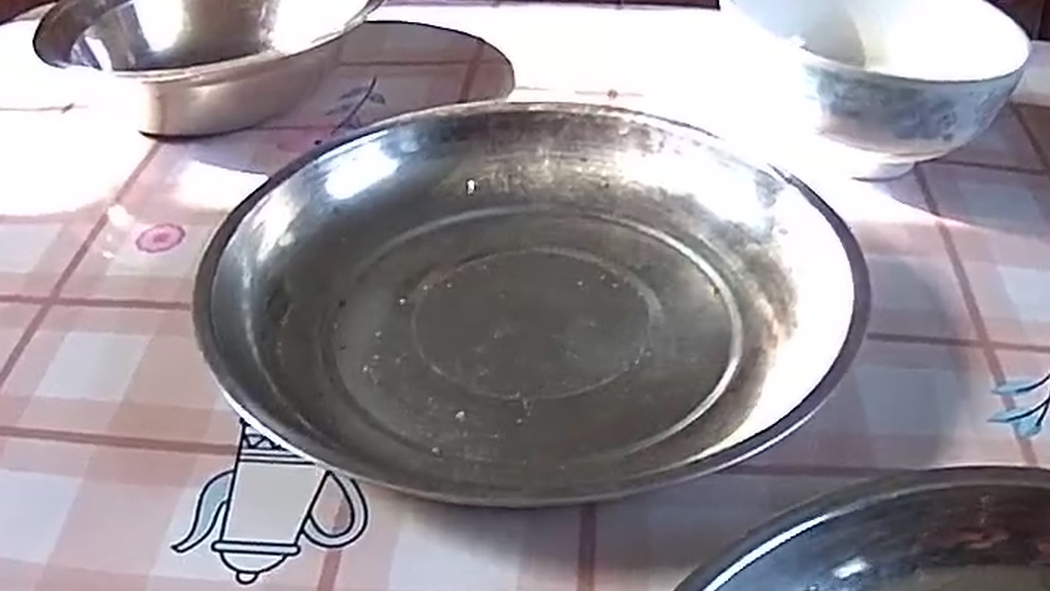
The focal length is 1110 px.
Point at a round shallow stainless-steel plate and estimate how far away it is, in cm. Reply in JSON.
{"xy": [508, 305], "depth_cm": 37.2}
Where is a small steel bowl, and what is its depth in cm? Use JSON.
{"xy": [189, 12], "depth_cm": 49.7}
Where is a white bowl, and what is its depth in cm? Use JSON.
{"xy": [919, 84], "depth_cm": 38.3}
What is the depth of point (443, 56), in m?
0.524
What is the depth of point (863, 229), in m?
0.419
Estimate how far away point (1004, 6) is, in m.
0.750
